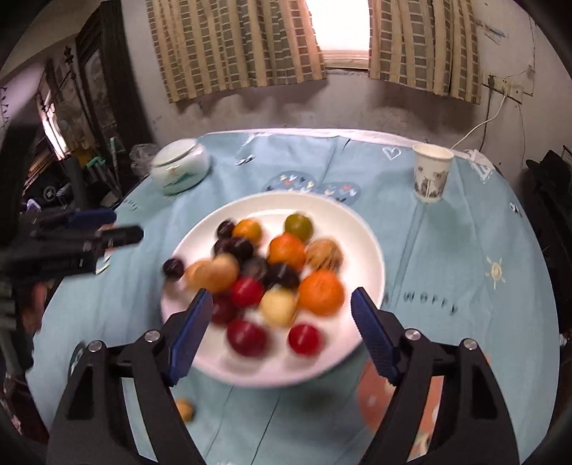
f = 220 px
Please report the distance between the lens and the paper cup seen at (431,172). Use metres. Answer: approximately 0.264 metres
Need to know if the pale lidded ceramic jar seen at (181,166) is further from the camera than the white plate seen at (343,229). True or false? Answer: true
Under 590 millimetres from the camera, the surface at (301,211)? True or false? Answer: true
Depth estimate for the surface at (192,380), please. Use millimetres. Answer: approximately 176 millimetres
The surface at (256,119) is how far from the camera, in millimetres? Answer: approximately 1018 millimetres
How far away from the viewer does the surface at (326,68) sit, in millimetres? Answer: approximately 721 millimetres
